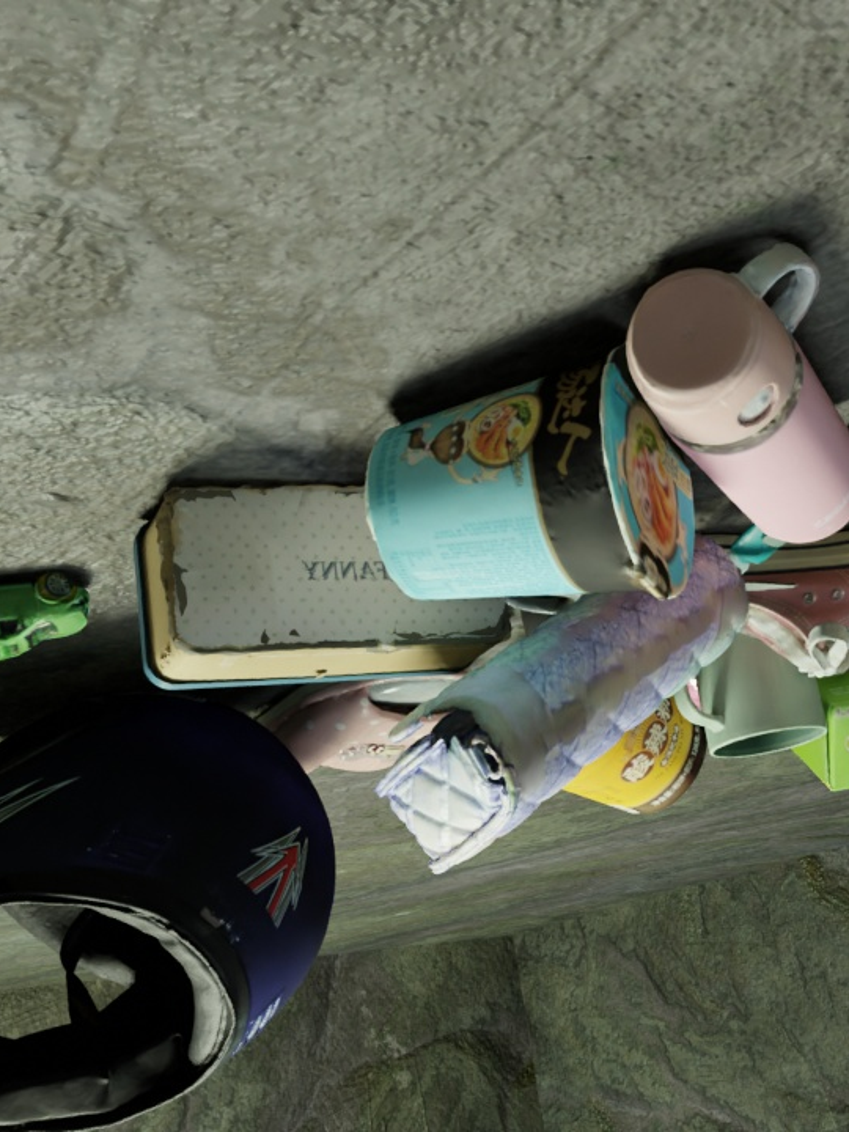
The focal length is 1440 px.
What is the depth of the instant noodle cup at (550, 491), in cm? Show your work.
Edge pixels: (364, 483), (692, 483)
Physical span ≈ 14.2 cm
Span in pixels = 692 − 364 = 328 px
Depth = focal length × physical span / span in pixels = 1440 × 14.2 / 328 = 62.3 cm
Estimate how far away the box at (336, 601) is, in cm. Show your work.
Edge pixels: (141, 631), (508, 610)
Physical span ≈ 17.8 cm
Span in pixels = √((508 − 141)² + (631 − 610)²) = 368 px
Depth = focal length × physical span / span in pixels = 1440 × 17.8 / 368 = 69.7 cm
